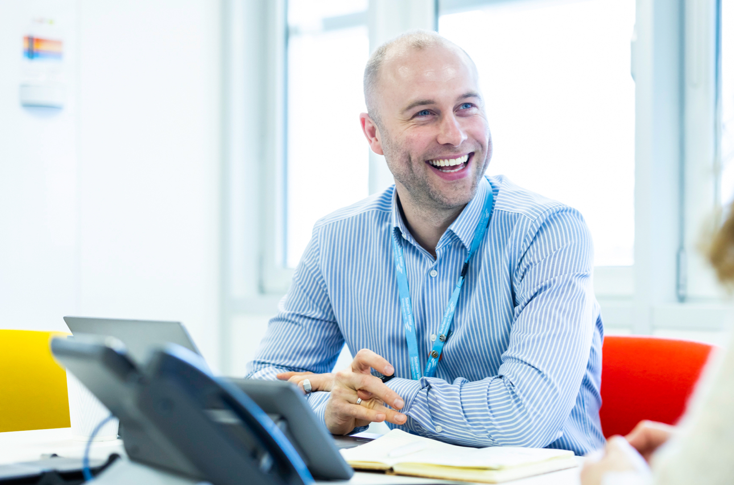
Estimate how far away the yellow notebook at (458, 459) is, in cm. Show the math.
Edge pixels: (355, 447), (555, 471)
Physical size ≈ 23.0 cm
Size in pixels = sqrt((555 - 355)^2 + (471 - 447)^2) = 201 px
Focal length ≈ 1540 px
Depth = focal length * physical size / size in pixels = 1540 * 23.0 / 201 = 176.2 cm
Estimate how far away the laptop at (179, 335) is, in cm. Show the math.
Edge pixels: (75, 316), (367, 442)
Physical size ≈ 36.2 cm
Size in pixels = sqrt((367 - 75)^2 + (442 - 316)^2) = 318 px
Depth = focal length * physical size / size in pixels = 1540 * 36.2 / 318 = 175.3 cm
